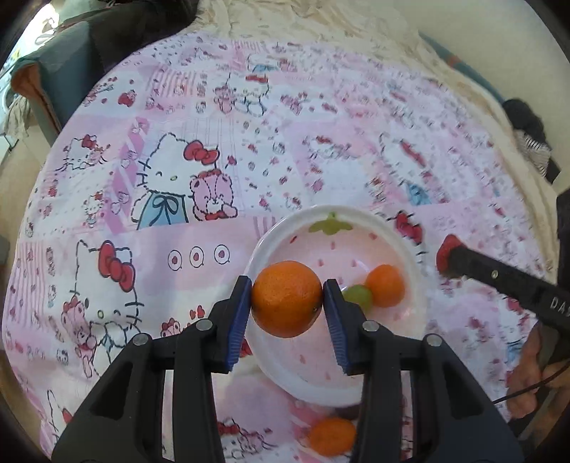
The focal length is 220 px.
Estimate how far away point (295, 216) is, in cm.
21.0
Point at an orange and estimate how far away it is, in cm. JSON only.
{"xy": [287, 298], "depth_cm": 10.1}
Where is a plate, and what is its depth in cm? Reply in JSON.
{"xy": [410, 256], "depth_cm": 22.2}
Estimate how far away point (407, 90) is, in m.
0.46
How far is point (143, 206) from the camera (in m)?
0.18
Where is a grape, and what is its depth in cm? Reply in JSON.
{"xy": [359, 296], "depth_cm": 18.6}
